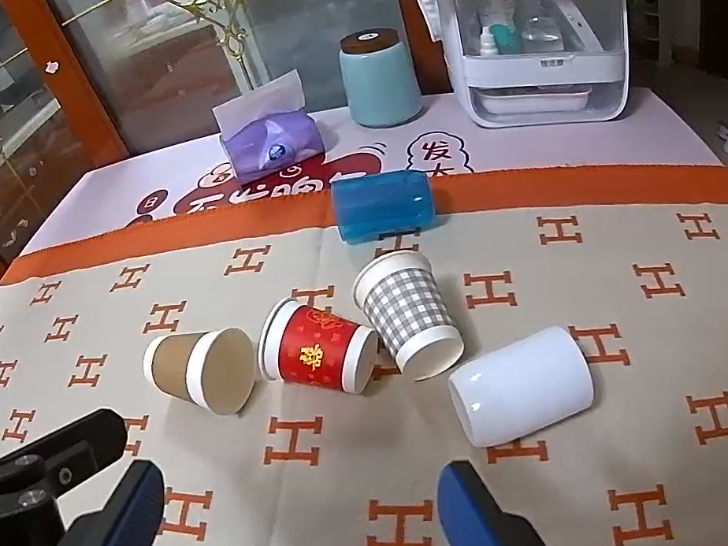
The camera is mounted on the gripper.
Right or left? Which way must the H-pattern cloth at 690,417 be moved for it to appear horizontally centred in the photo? left
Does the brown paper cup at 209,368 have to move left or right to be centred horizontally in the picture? right
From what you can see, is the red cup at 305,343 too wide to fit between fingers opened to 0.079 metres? no
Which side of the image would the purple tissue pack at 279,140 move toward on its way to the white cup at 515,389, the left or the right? right
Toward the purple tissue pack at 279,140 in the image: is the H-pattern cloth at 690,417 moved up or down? up
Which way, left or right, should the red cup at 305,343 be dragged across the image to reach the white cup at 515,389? right
